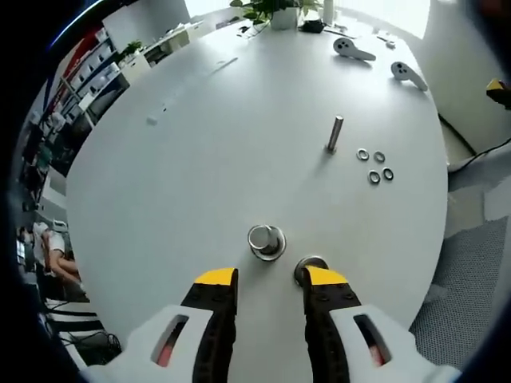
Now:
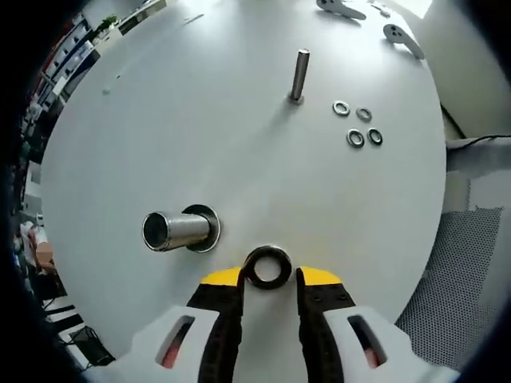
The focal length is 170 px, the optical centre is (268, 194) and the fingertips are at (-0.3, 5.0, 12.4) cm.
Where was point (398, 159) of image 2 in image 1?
[406, 189]
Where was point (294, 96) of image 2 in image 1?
[330, 148]
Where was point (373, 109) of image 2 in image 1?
[385, 152]
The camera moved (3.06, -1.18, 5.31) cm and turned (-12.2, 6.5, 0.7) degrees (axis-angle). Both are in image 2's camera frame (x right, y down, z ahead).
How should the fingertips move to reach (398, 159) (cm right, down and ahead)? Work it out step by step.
Same point in image 1: (406, 189)
Lens distortion: too large to triangulate
Estimated depth: about 13.5 cm
Right of the camera: about 13.3 cm
Down from the camera: about -3.7 cm
Offset = (right, down, depth) - fingertips = (13.3, -3.7, 13.5) - (-0.3, 5.0, 12.4) = (13.6, -8.7, 1.1) cm
Between the fingers? no
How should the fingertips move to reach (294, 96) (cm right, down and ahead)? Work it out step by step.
Same point in image 1: (330, 148)
Lens distortion: too large to triangulate
Estimated depth: about 13.6 cm
Right of the camera: about 2.3 cm
Down from the camera: about -9.0 cm
Offset = (right, down, depth) - fingertips = (2.3, -9.0, 13.6) - (-0.3, 5.0, 12.4) = (2.6, -14.0, 1.2) cm
Between the fingers? no
